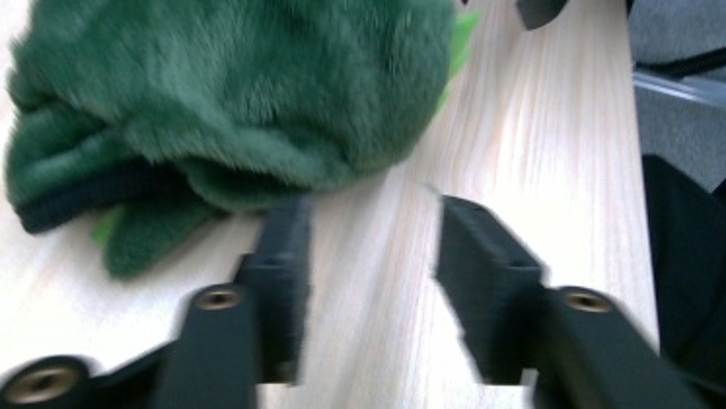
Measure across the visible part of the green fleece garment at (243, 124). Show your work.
Real size ≈ 14.5 cm
Endpoints: (16, 124), (427, 124)
Size in the image = 427 − 16 = 411 px
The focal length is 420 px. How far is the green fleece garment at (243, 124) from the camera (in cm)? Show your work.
Depth = focal length × real size / size in the image = 420 × 14.5 / 411 = 14.8 cm
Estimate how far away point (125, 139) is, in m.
0.14
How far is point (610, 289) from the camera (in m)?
0.17
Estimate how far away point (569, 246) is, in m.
0.17
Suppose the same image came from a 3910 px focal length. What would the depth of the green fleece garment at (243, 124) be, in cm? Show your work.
Depth = focal length × real size / size in the image = 3910 × 14.5 / 411 = 137.9 cm
